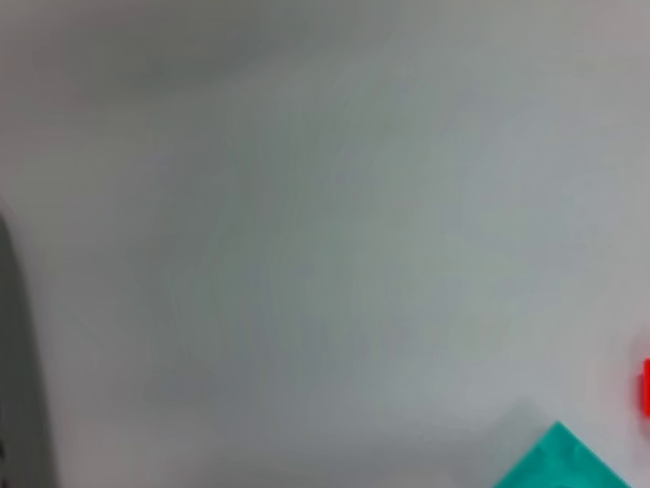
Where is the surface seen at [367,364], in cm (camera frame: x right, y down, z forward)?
(1.2, 3.5, 22.8)

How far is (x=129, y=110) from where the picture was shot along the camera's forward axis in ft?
0.880

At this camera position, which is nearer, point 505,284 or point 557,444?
point 557,444

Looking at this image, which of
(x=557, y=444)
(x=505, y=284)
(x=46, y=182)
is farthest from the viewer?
(x=46, y=182)

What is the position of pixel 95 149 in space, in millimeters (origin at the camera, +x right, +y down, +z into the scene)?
(-77, -32, 265)

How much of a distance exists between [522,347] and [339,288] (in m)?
0.055

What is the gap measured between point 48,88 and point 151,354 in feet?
0.345

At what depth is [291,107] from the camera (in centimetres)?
26.1

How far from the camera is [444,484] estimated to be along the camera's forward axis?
8.43 inches

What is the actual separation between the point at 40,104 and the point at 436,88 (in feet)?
0.442

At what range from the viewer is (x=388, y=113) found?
256 millimetres

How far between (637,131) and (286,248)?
11.1 centimetres

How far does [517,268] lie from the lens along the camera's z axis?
0.233 metres

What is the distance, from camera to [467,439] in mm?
218

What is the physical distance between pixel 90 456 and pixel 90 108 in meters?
0.117

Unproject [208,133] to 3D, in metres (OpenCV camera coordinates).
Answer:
(-0.039, -0.037, 0.262)

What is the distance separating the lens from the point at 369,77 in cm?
26.1

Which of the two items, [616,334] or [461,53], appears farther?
[461,53]

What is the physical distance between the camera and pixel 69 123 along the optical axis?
270mm

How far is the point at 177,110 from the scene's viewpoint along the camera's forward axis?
266mm

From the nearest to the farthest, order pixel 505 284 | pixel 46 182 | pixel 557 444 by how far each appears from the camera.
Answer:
pixel 557 444 < pixel 505 284 < pixel 46 182

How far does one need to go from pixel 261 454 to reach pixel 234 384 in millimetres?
22
